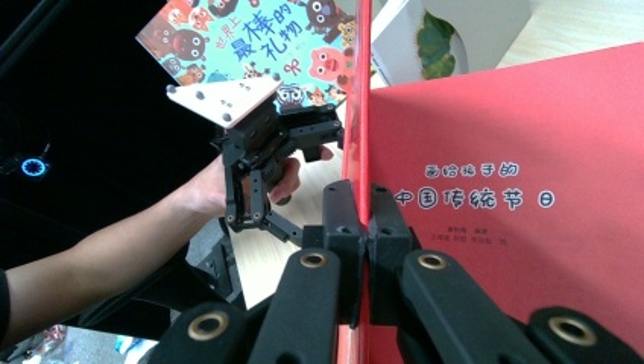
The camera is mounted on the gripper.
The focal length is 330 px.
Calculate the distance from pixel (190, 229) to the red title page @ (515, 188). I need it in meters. About 0.342 meters, straight-line.
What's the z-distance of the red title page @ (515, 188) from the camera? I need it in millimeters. Looks like 192 millimeters.
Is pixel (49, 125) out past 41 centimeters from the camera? Yes.
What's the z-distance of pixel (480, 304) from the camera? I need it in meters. About 0.056 meters from the camera.
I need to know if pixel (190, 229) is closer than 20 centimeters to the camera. No.
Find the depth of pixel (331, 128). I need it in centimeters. Its depth is about 30.2 centimeters.
